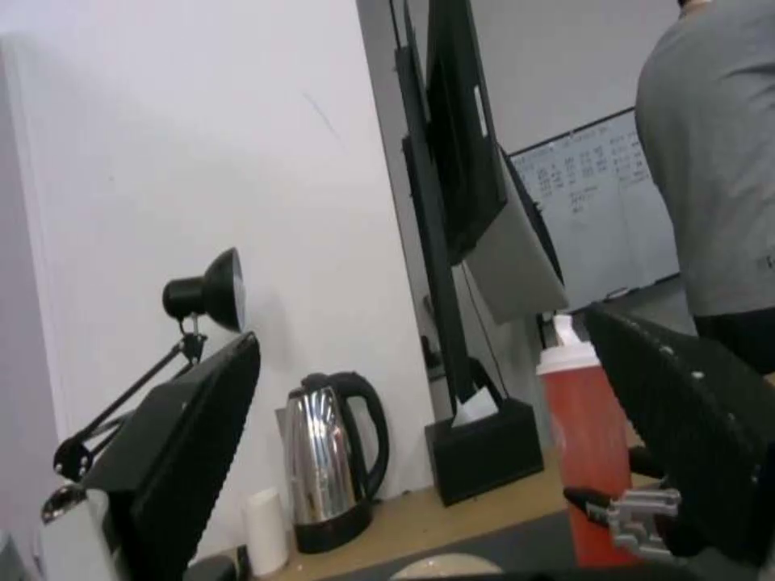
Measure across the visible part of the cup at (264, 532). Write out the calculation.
Actual size: about 6.6 cm
Endpoints: (246, 535), (285, 529)
Size in pixels = sqrt((285 - 246)^2 + (535 - 529)^2) = 39 px
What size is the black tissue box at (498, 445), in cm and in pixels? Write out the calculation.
Actual size: about 20.6 cm
Endpoints: (432, 467), (537, 433)
Size in pixels = sqrt((537 - 432)^2 + (467 - 433)^2) = 110 px
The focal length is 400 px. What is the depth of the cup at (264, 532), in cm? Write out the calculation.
Depth = focal length * actual size / size in pixels = 400 * 6.6 / 39 = 67.7 cm
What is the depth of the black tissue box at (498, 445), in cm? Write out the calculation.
Depth = focal length * actual size / size in pixels = 400 * 20.6 / 110 = 74.9 cm
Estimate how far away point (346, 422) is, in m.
0.772
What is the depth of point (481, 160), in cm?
82.3
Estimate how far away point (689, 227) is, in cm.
119.5
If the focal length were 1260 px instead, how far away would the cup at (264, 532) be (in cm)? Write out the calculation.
Depth = focal length * actual size / size in pixels = 1260 * 6.6 / 39 = 213.2 cm
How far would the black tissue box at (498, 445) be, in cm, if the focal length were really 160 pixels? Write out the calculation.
Depth = focal length * actual size / size in pixels = 160 * 20.6 / 110 = 30.0 cm
